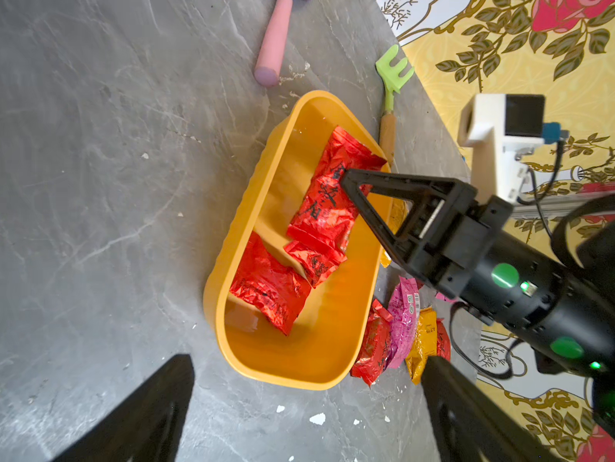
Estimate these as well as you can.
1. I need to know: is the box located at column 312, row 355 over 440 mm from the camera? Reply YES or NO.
NO.
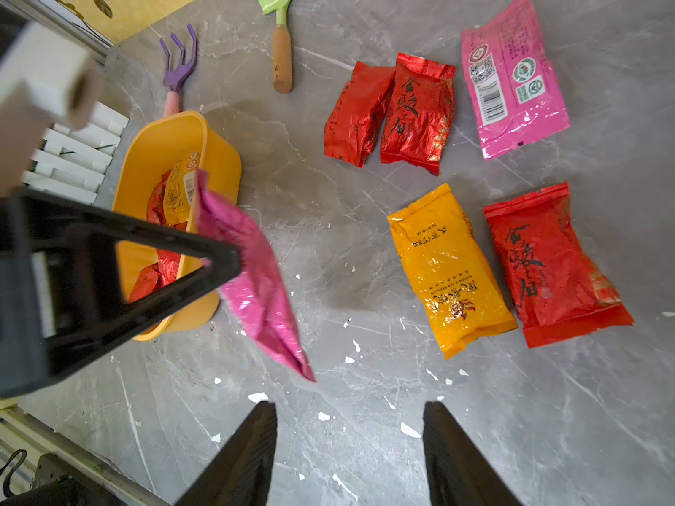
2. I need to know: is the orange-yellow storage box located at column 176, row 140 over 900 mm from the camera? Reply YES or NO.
NO.
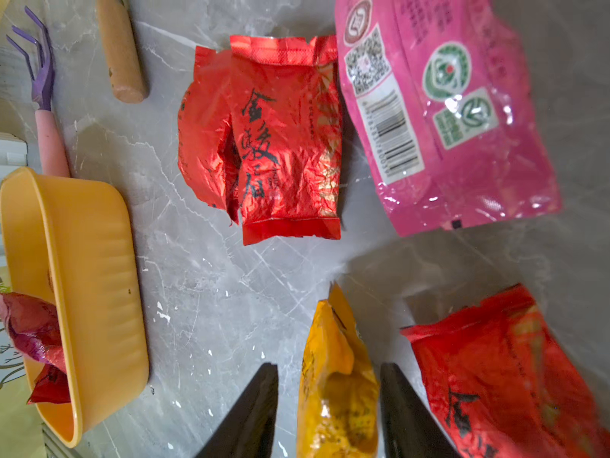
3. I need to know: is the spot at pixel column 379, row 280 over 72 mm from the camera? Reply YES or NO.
YES.
